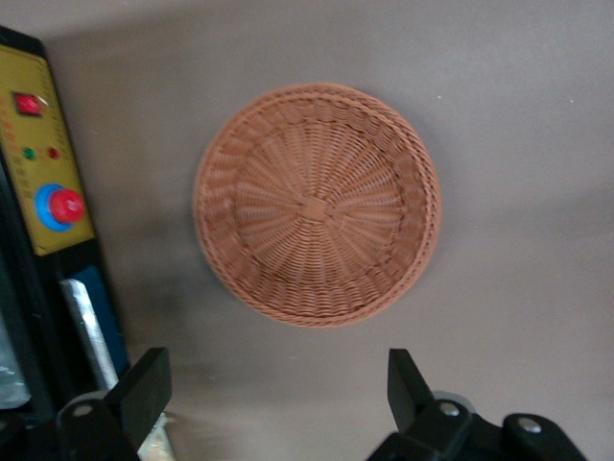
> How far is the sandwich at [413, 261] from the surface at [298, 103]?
Not in view
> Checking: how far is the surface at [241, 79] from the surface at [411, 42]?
20.9 cm
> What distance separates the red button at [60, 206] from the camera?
44.6 cm
